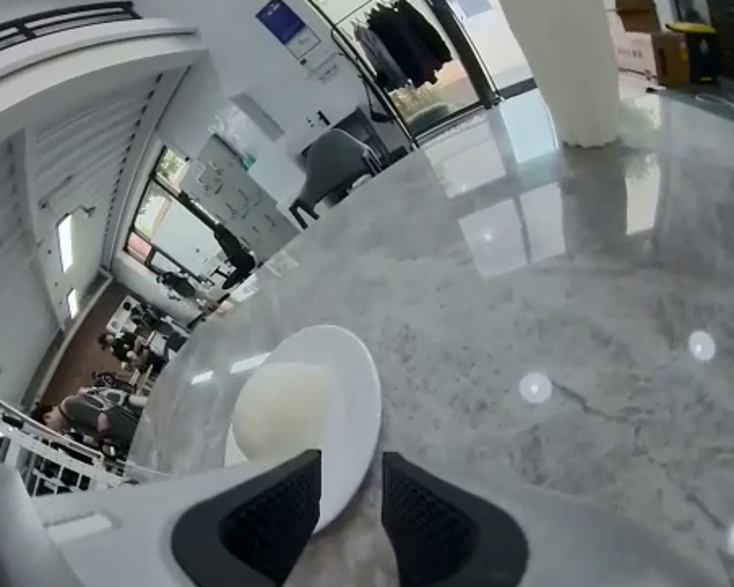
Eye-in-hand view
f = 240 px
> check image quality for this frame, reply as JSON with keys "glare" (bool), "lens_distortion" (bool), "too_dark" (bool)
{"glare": true, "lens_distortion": true, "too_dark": false}
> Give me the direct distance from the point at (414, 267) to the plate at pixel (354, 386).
4.0 inches
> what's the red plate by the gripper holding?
The plate is white, not red, and it's holding a pale, smooth, rounded item.
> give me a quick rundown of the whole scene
Wide-angle view over a glossy grey marbled surface, with black gripper fingertips at the bottom edge and a pale rounded item on a dish just ahead of them. Behind it is a bright indoor space with a grey chair, dark clothes hanging by a glass door, and cardboard boxes at the top right. People are visible in the lower area on the left.
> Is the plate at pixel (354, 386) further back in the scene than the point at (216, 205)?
no
